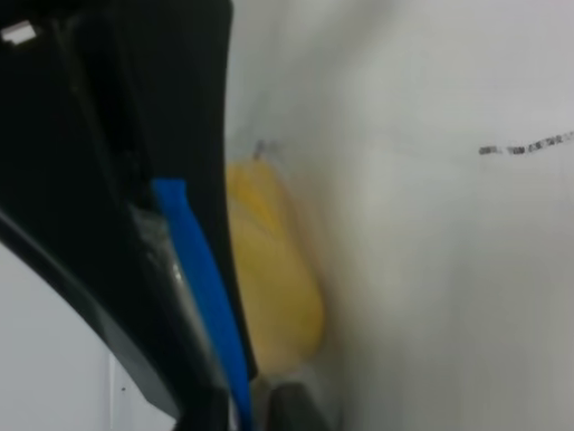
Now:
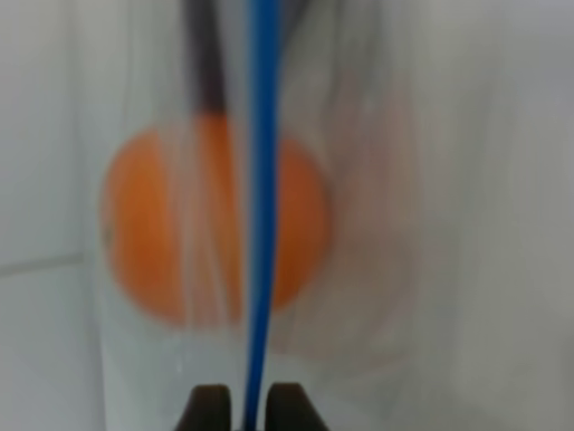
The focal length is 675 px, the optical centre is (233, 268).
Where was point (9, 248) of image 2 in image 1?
out of view
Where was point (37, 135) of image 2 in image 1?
out of view
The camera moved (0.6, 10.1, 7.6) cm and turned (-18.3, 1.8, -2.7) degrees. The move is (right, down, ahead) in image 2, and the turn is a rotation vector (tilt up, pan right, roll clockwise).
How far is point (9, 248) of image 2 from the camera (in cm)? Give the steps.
Match in image 1: out of view, so can't triangulate
Depth by eye ≈ 52.1 cm
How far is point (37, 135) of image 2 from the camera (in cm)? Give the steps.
Match in image 1: out of view, so can't triangulate
Depth by eye ≈ 49.5 cm
